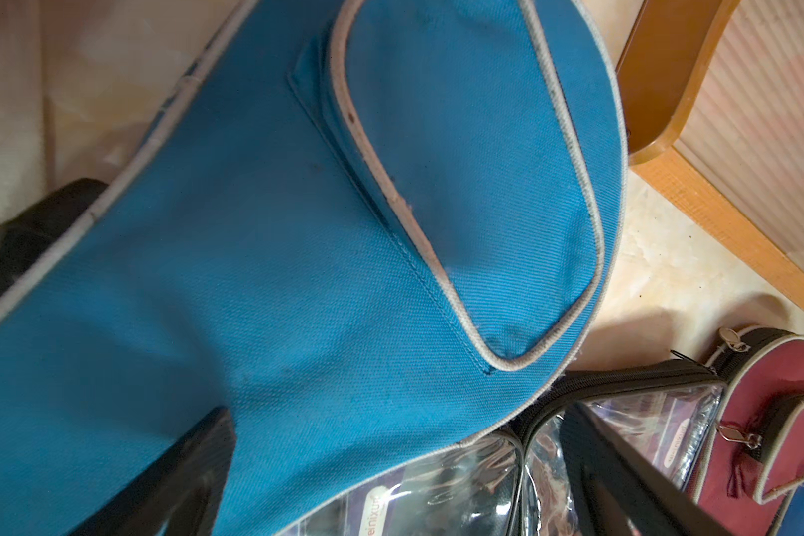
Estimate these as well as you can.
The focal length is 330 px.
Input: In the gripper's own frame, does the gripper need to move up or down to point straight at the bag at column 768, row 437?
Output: down
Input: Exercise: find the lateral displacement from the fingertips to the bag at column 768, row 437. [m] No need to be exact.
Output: right 0.28
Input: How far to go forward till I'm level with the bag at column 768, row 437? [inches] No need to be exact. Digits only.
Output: 4
